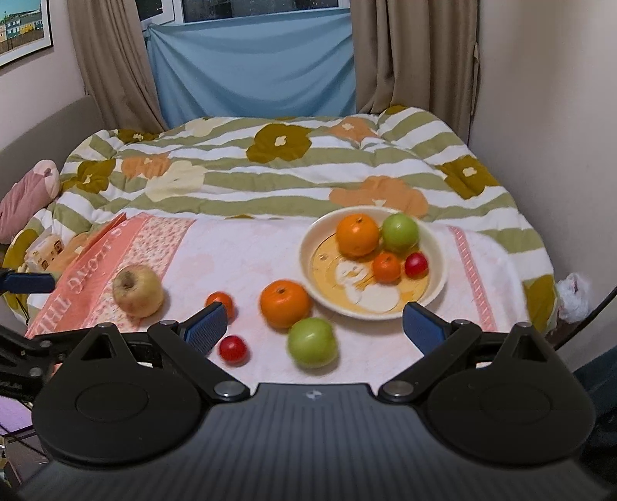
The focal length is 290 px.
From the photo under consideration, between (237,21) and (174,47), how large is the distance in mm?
389

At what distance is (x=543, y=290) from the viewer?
52.1cm

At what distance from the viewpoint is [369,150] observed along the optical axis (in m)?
0.96

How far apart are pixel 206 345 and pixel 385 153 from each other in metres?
0.93

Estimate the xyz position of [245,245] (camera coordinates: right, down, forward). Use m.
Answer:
(-0.104, 0.011, 0.438)

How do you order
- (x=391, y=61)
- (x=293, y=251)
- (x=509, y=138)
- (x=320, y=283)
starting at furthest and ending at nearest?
(x=391, y=61)
(x=509, y=138)
(x=293, y=251)
(x=320, y=283)

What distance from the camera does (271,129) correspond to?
1090 millimetres

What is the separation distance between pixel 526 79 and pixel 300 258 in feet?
3.67

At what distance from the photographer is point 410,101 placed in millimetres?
1183

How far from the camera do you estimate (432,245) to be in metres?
0.38

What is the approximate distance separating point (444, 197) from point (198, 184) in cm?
78.3

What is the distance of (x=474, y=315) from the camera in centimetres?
31.7

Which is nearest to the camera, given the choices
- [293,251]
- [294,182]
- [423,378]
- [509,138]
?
[423,378]

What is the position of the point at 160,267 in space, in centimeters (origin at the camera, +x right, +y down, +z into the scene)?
(-23.9, 4.6, 41.0)

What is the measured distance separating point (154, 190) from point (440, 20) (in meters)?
1.45

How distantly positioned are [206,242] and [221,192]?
483 millimetres

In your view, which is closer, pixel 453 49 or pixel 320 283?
pixel 320 283

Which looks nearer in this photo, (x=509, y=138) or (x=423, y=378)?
(x=423, y=378)

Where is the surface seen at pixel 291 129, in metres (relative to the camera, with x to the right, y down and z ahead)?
(-0.082, -0.422, 1.061)

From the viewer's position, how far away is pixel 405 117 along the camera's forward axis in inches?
43.49

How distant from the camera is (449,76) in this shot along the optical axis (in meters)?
1.16

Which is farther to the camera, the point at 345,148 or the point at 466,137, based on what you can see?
the point at 466,137

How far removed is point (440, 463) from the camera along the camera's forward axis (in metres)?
0.03
